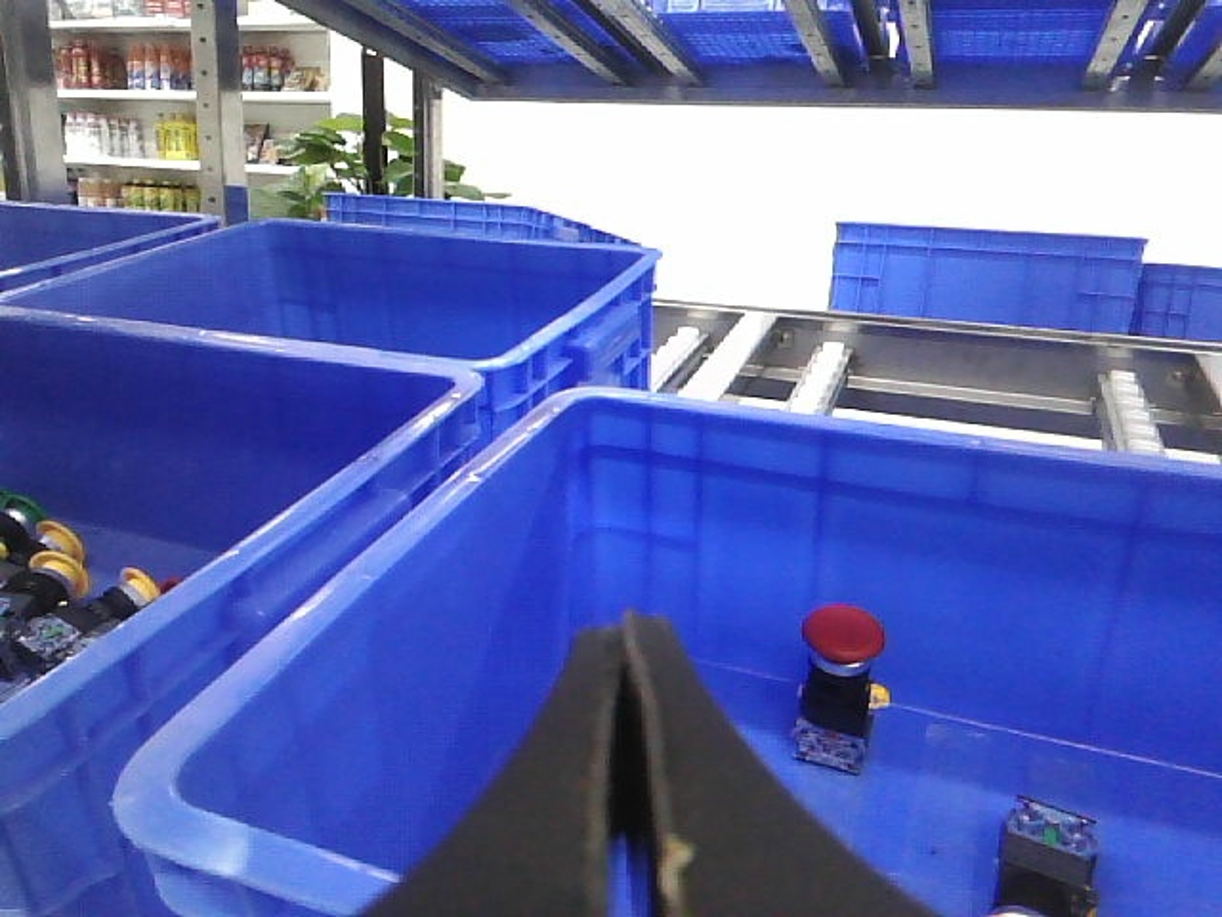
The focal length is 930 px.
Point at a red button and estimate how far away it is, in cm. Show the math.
Pixel: (841, 637)
Edge pixels: (802, 634), (884, 634)
Apparent size = 884 − 802 = 82 px
Physical size ≈ 3.6 cm
Distance from the camera = focal length × physical size / apparent size = 930 × 3.6 / 82 = 40.8 cm
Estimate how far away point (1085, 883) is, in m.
0.36
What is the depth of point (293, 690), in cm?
28.5
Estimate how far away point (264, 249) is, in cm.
89.6
